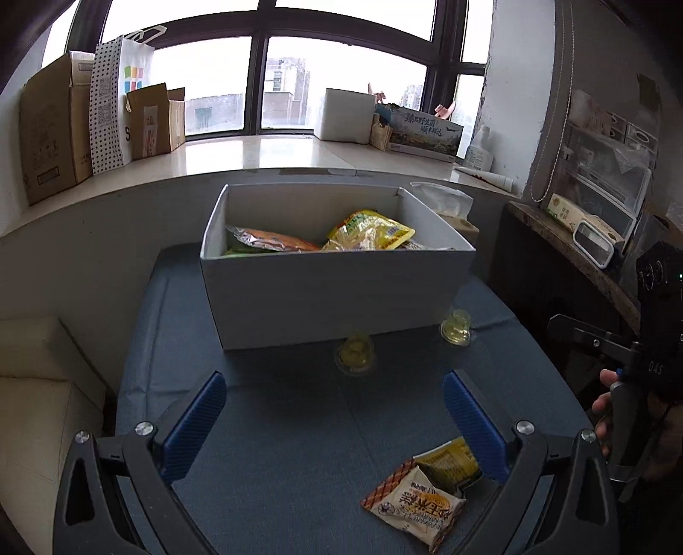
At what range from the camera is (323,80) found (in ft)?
2.403

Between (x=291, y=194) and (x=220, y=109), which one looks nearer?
(x=291, y=194)

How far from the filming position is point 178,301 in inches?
12.46

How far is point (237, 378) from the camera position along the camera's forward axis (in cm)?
24.8

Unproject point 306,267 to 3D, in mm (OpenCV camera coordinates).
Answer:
(-27, -24, 226)

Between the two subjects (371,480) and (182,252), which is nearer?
(371,480)

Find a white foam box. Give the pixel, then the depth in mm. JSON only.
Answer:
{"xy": [348, 113], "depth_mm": 673}

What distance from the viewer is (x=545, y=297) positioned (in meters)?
1.037

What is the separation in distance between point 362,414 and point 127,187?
1.637 ft

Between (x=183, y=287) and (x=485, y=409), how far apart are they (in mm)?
388

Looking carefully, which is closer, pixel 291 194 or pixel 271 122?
pixel 291 194

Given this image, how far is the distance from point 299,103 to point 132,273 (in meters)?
0.809

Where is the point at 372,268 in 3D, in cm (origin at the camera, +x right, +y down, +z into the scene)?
(3.4, -2.6, 24.6)

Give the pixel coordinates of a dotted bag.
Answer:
(115, 103)

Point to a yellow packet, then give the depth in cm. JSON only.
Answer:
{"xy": [448, 465], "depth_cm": 17.8}

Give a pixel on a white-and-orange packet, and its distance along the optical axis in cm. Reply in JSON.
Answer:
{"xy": [416, 506], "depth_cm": 15.3}

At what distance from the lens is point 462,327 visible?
1.039 feet

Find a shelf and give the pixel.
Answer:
[610,170]

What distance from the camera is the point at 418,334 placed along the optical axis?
32.8 centimetres

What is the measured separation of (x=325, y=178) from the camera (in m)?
0.438

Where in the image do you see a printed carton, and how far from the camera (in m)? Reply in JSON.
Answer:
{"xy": [424, 130], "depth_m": 0.703}

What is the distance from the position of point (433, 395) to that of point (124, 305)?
0.623 m

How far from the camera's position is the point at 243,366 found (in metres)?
0.259
